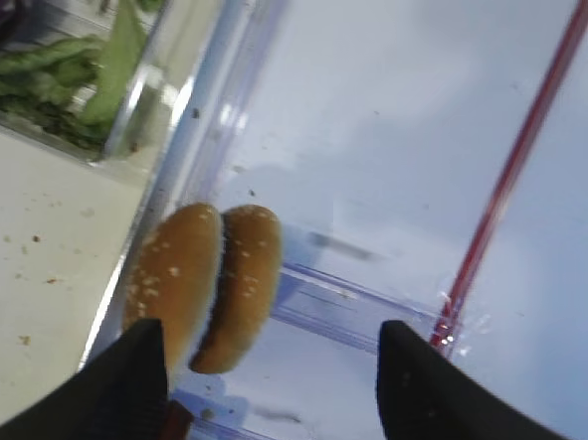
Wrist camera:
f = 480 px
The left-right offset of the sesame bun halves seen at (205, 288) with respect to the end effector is 26 millimetres to the left.
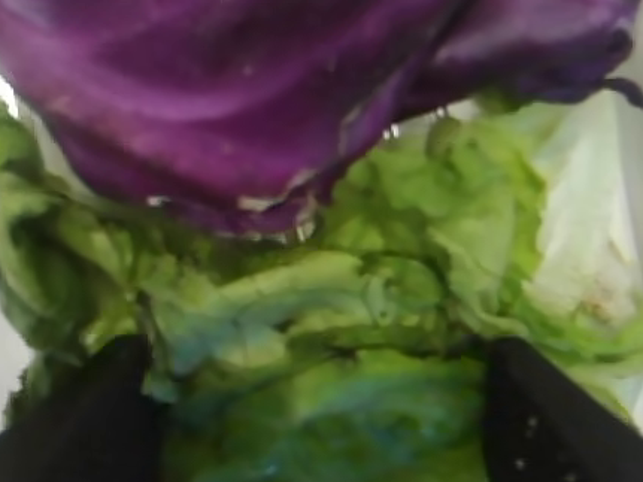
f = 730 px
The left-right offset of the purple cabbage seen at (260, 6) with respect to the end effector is 8 millimetres to the left.
